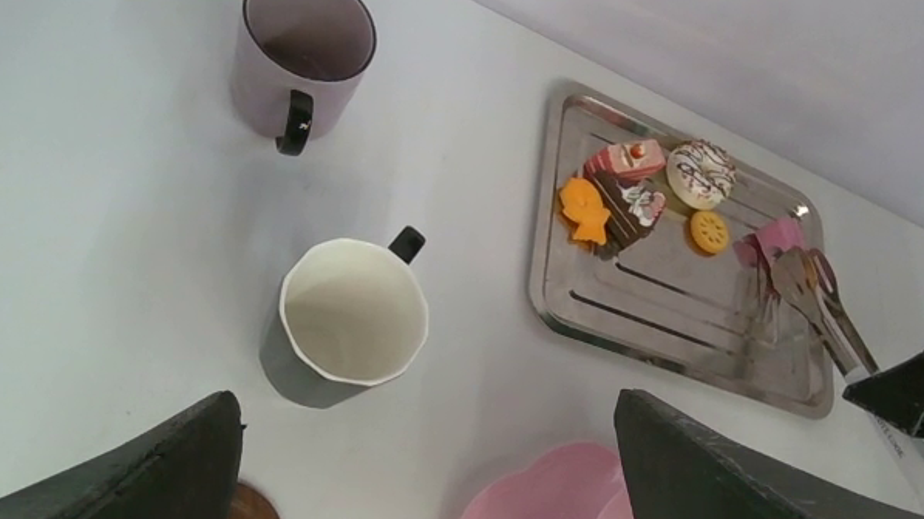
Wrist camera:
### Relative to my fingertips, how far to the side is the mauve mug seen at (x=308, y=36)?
9.1 centimetres left

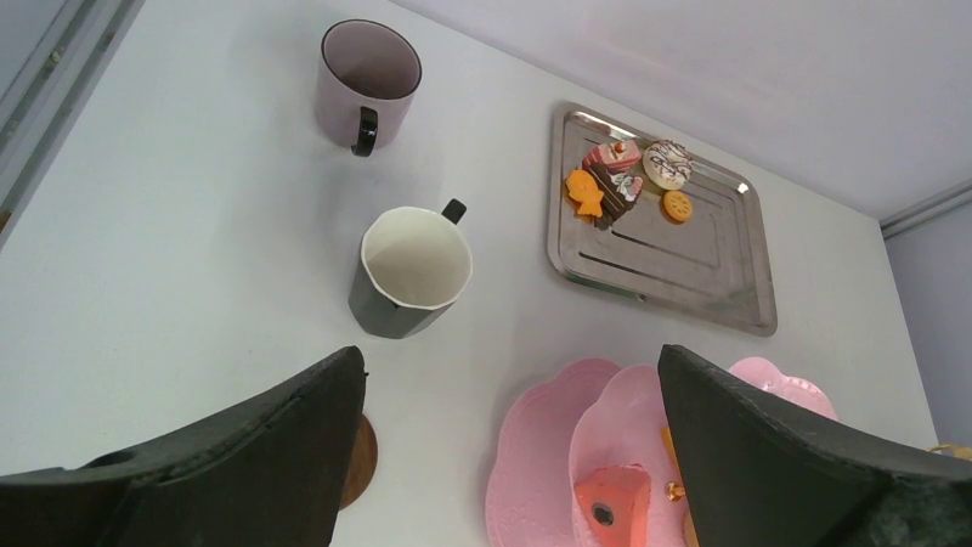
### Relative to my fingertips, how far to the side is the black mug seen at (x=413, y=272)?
8.9 centimetres left

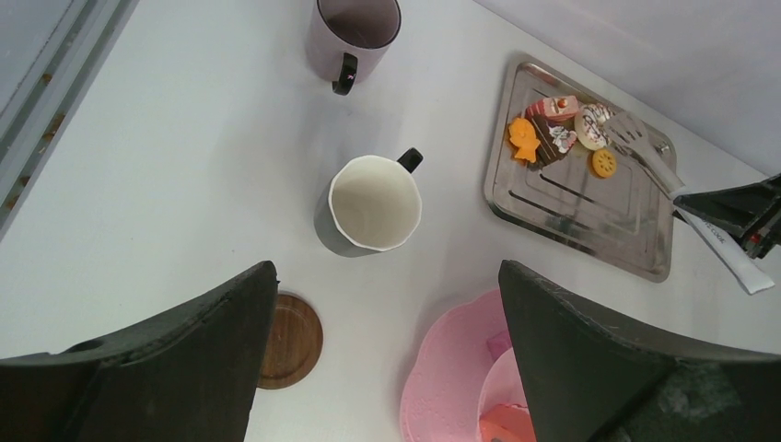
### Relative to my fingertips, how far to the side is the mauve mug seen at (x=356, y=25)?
3.8 centimetres left

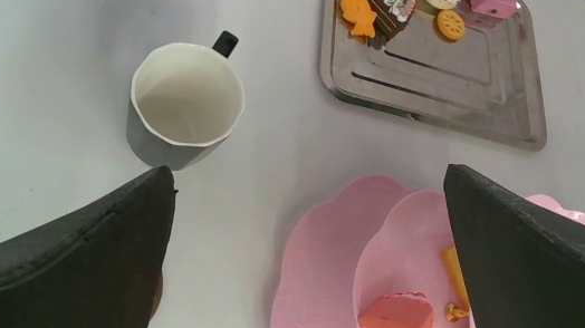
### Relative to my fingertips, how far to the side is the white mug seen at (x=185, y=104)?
11.5 centimetres left

